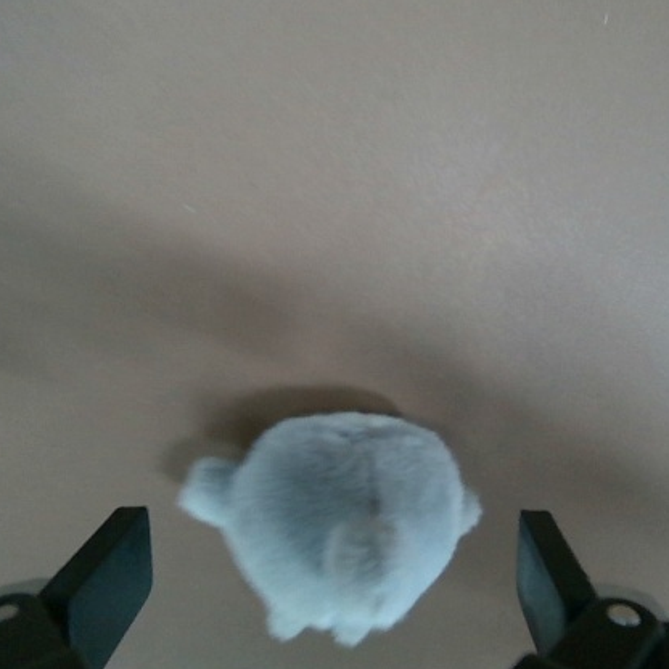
**Grasp planning: width of the plush toy at [344, 512] (m)?**
About 0.087 m

**how far away is the plush toy at [344, 512] from the camera in this shot
In m, please.**
About 0.210 m

